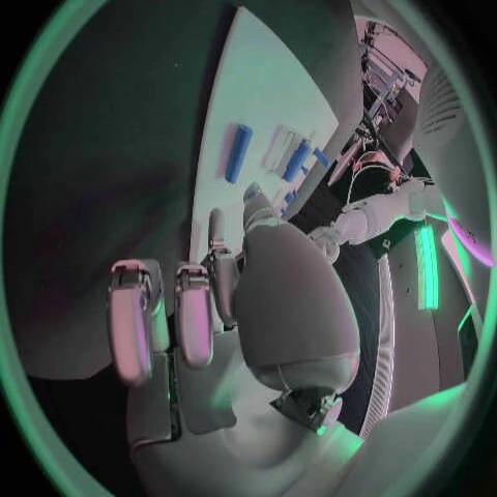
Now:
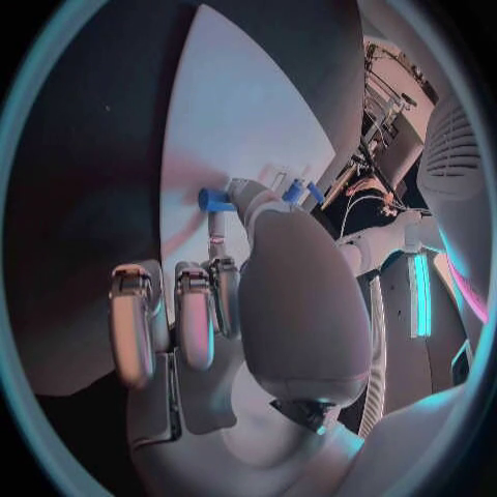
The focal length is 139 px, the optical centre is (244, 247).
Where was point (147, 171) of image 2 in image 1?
[199, 119]
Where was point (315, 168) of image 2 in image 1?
[321, 133]
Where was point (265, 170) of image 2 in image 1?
[277, 131]
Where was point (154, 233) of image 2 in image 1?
[195, 176]
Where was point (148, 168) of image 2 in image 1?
[200, 117]
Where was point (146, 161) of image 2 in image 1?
[199, 111]
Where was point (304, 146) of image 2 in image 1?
[310, 114]
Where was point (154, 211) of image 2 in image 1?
[198, 155]
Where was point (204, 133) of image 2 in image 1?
[240, 95]
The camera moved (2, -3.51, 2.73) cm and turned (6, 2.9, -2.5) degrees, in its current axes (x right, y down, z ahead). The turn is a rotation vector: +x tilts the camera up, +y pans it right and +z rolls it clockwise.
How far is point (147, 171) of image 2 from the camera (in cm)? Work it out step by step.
Match in image 1: (199, 119)
Lens distortion: too large to triangulate
Depth by eye ≈ 6.4 cm
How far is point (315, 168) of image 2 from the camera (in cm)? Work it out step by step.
Match in image 1: (321, 133)
Lens distortion: too large to triangulate
Depth by eye ≈ 23.9 cm
